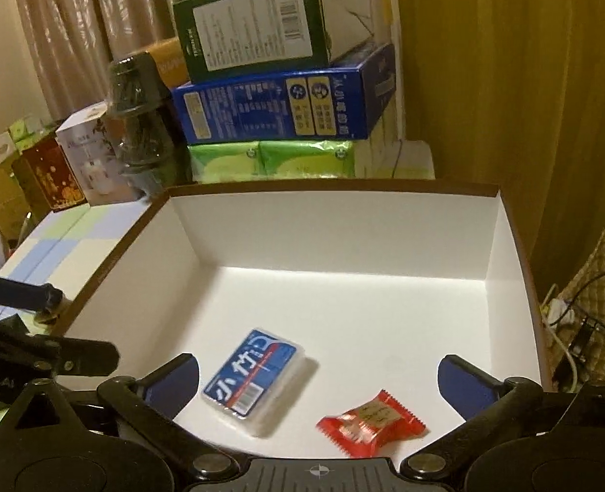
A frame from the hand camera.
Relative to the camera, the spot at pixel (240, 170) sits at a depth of 0.52 m.
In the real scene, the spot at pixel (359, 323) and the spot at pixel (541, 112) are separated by 0.53 m, point to point.
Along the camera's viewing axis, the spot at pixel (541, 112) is 0.53 m out.
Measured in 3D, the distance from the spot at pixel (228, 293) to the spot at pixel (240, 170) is 0.20 m.
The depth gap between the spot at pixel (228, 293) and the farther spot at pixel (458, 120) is 0.18 m.
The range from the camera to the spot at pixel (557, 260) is 0.72 m.
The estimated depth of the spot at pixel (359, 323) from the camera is 0.34 m.
